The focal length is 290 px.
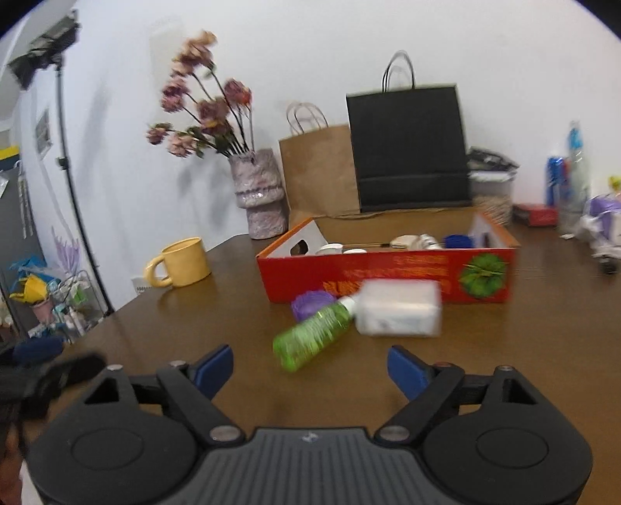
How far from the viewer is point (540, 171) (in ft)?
1.727

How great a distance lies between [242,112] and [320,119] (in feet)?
0.792

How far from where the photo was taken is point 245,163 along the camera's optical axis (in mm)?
679

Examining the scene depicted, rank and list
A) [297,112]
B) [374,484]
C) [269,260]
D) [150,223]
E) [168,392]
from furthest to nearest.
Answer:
[150,223], [297,112], [269,260], [168,392], [374,484]

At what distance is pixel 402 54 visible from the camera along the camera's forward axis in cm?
52.8

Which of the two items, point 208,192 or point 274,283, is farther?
point 208,192

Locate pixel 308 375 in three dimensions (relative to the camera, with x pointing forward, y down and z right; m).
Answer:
(0.262, 0.088, -0.003)

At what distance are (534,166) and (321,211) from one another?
22.97 inches

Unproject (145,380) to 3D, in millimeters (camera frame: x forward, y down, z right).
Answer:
(82, 34, -56)

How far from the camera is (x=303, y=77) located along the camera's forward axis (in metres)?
0.637

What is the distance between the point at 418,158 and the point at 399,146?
4.8cm

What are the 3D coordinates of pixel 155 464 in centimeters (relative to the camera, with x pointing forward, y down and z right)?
(4.1, 3.5, -3.0)

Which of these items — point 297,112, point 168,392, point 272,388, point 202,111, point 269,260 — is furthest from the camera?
point 297,112

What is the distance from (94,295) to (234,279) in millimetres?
1595

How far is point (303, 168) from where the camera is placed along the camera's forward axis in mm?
703

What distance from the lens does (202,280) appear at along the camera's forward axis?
0.557 metres

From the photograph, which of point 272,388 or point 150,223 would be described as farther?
point 150,223

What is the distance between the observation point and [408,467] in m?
0.045

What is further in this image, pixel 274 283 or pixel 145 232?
pixel 145 232

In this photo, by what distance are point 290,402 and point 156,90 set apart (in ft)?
3.699

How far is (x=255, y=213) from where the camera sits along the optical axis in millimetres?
749

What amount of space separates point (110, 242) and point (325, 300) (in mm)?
1407

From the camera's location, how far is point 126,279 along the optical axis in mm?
1306
